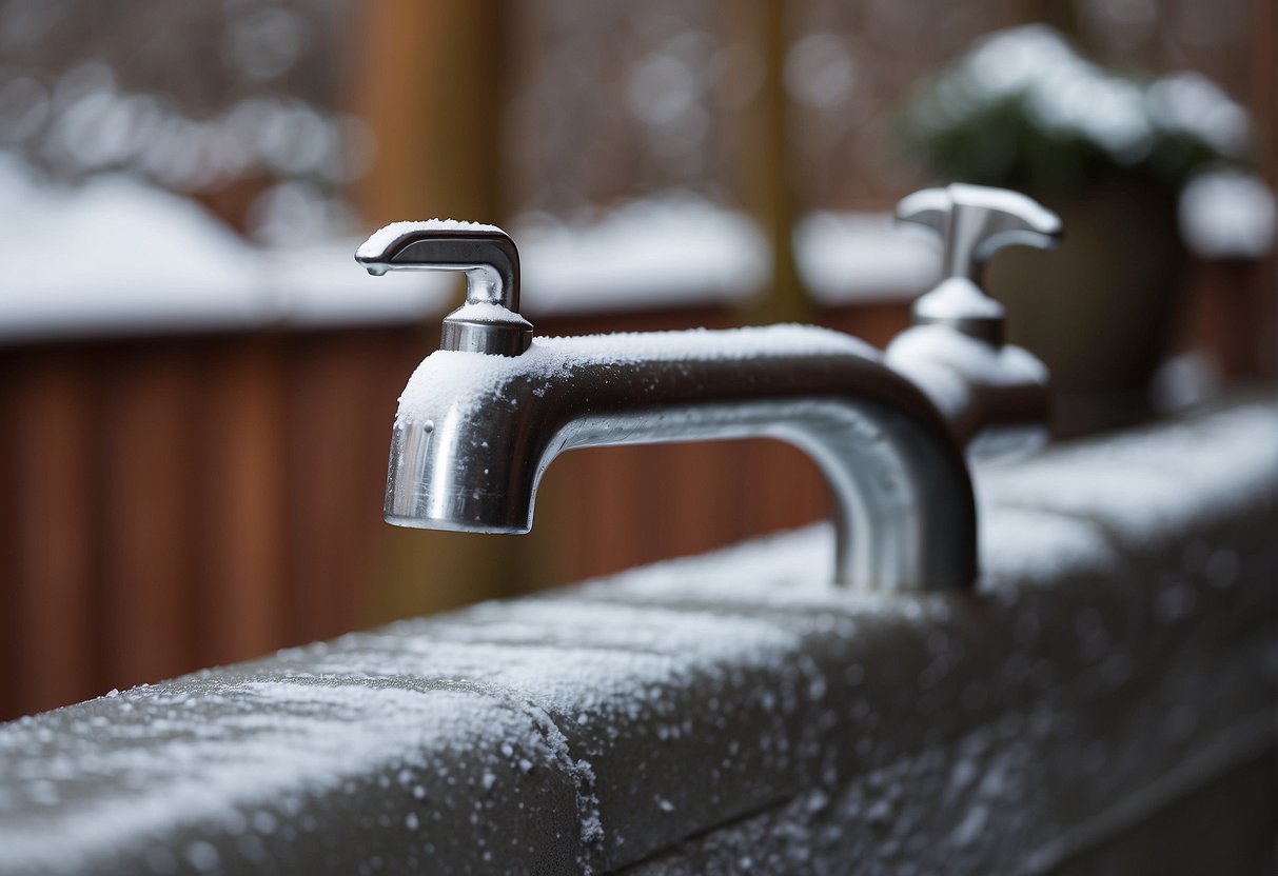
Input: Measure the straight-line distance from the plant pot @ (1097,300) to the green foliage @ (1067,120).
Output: 0.4 ft.
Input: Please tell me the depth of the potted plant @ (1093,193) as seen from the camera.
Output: 4.9 ft.
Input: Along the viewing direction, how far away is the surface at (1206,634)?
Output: 3.8 ft.
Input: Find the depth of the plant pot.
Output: 4.9 ft.
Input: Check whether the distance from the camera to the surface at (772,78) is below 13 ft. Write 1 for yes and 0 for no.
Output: 1
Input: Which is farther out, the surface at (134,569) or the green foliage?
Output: The surface at (134,569).
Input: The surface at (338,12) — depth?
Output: 6.4 ft.
